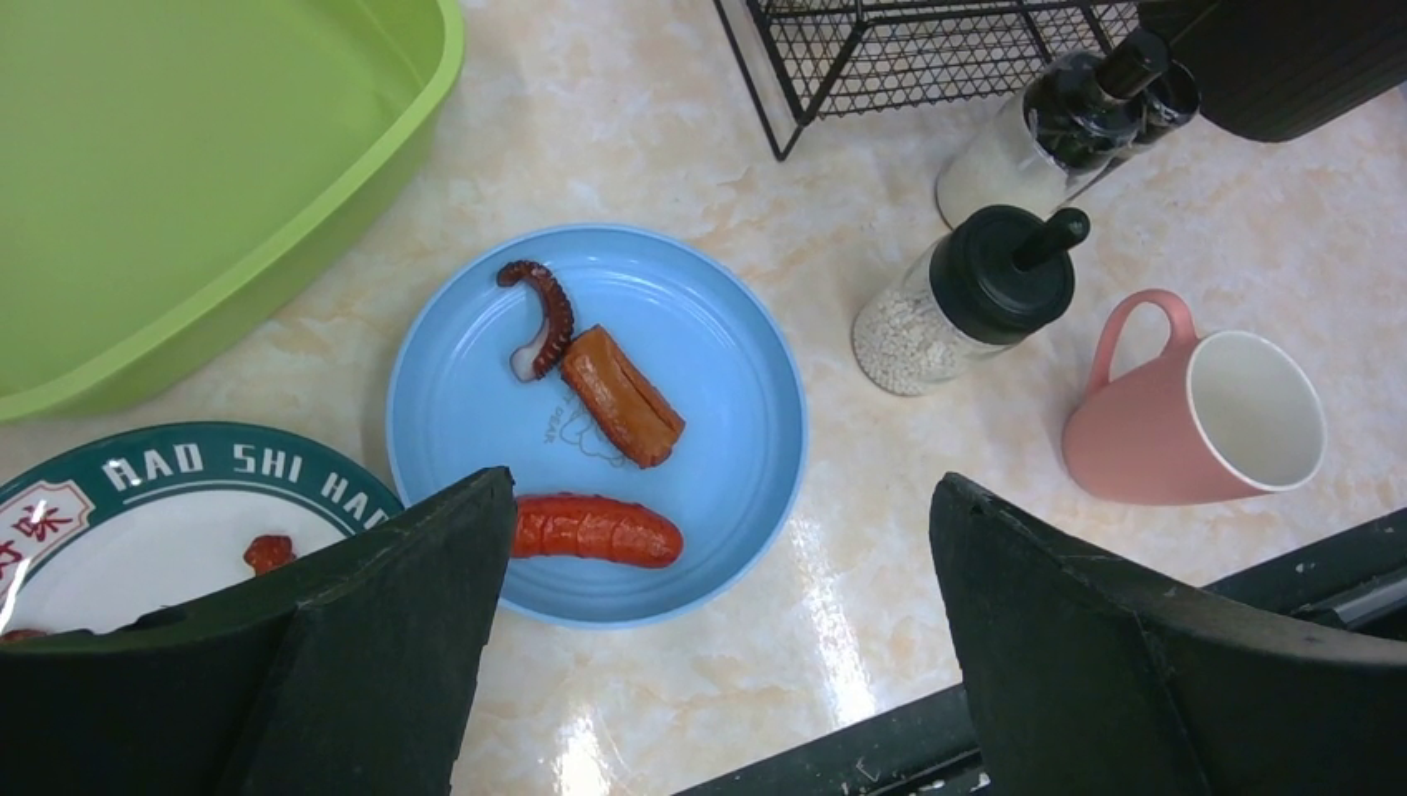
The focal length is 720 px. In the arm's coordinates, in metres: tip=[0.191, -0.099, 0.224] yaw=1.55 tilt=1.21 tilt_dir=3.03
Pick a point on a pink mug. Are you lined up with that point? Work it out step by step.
Pink mug: pixel (1193, 431)
Where the gripper would land, going straight down: (613, 574)
Offset right in the image ~ 0.259 m
Offset up in the image ~ 0.062 m
Image right, in the arm's axes = (cos(yaw), sin(yaw)) = (cos(1.55), sin(1.55)) = (0.021, 1.000)
Image up, in the arm's axes = (-sin(yaw), cos(yaw)) = (-1.000, 0.021)
Move = offset right * image right + offset up * image up = 0.259 * (0.021, 1.000) + 0.062 * (-1.000, 0.021) = (-0.057, 0.260) m
Goal = tip + move = (0.191, -0.099) + (-0.057, 0.260) = (0.134, 0.161) m
Distance to move = sqrt((-0.057)**2 + 0.260**2) = 0.266 m
Lined up (within 0.02 m)? 0.266 >= 0.02, so no
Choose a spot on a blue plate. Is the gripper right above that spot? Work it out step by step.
Blue plate: pixel (472, 422)
Where the gripper would land, going straight down: (613, 574)
Offset right in the image ~ -0.070 m
Offset up in the image ~ 0.071 m
Image right, in the arm's axes = (cos(yaw), sin(yaw)) = (cos(1.55), sin(1.55)) = (0.021, 1.000)
Image up, in the arm's axes = (-sin(yaw), cos(yaw)) = (-1.000, 0.021)
Move = offset right * image right + offset up * image up = -0.070 * (0.021, 1.000) + 0.071 * (-1.000, 0.021) = (-0.072, -0.069) m
Goal = tip + move = (0.191, -0.099) + (-0.072, -0.069) = (0.119, -0.168) m
Distance to move = sqrt((-0.072)**2 + (-0.069)**2) = 0.100 m
Lined up (within 0.02 m)? 0.100 >= 0.02, so no
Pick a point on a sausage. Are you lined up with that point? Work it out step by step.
Sausage: pixel (588, 526)
Where the gripper would land, going straight down: (613, 574)
Offset right in the image ~ -0.013 m
Offset up in the image ~ 0.020 m
Image right, in the arm's axes = (cos(yaw), sin(yaw)) = (cos(1.55), sin(1.55)) = (0.021, 1.000)
Image up, in the arm's axes = (-sin(yaw), cos(yaw)) = (-1.000, 0.021)
Move = offset right * image right + offset up * image up = -0.013 * (0.021, 1.000) + 0.020 * (-1.000, 0.021) = (-0.020, -0.013) m
Goal = tip + move = (0.191, -0.099) + (-0.020, -0.013) = (0.171, -0.112) m
Distance to move = sqrt((-0.020)**2 + (-0.013)**2) = 0.024 m
Lined up (within 0.02 m)? 0.024 >= 0.02, so no
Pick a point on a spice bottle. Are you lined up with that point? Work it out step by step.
Spice bottle: pixel (984, 289)
Where the gripper would land, going straight down: (613, 574)
Offset right in the image ~ 0.147 m
Offset up in the image ~ 0.116 m
Image right, in the arm's axes = (cos(yaw), sin(yaw)) = (cos(1.55), sin(1.55)) = (0.021, 1.000)
Image up, in the arm's axes = (-sin(yaw), cos(yaw)) = (-1.000, 0.021)
Move = offset right * image right + offset up * image up = 0.147 * (0.021, 1.000) + 0.116 * (-1.000, 0.021) = (-0.113, 0.149) m
Goal = tip + move = (0.191, -0.099) + (-0.113, 0.149) = (0.078, 0.050) m
Distance to move = sqrt((-0.113)**2 + 0.149**2) = 0.187 m
Lined up (within 0.02 m)? 0.187 >= 0.02, so no
